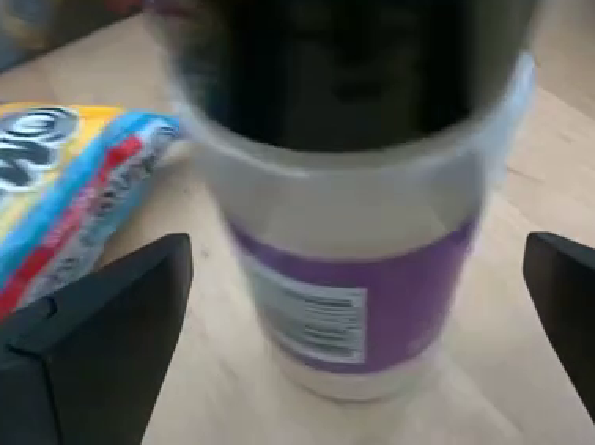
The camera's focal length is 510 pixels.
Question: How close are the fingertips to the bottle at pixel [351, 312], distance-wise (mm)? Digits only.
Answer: 30

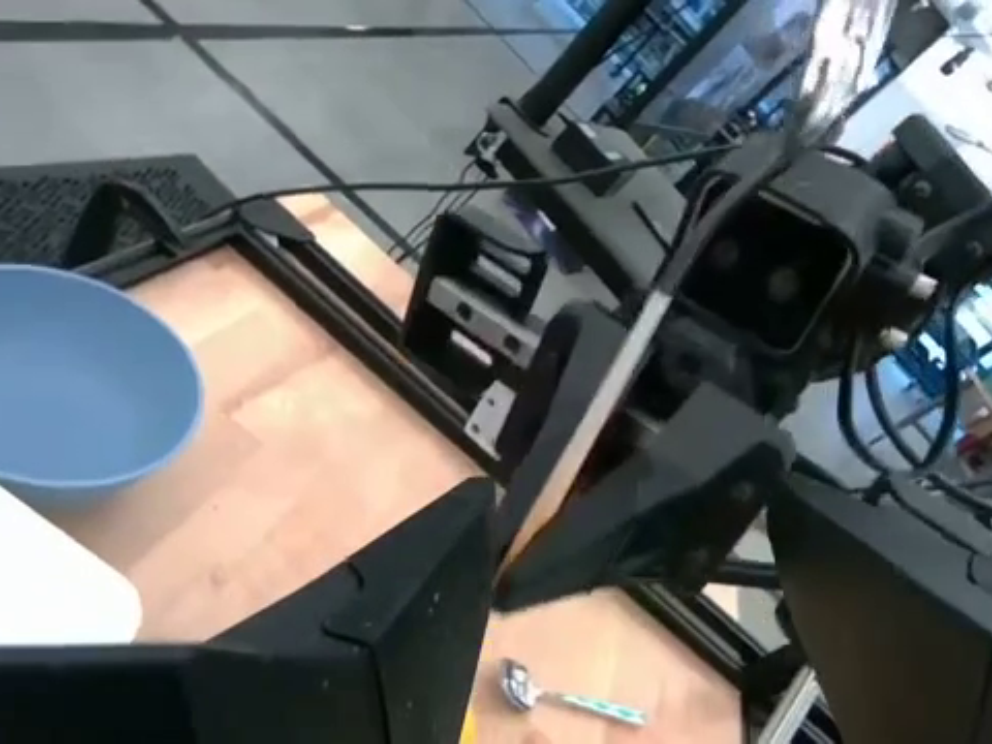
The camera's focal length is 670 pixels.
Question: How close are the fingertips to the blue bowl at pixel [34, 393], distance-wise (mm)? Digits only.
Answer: 443

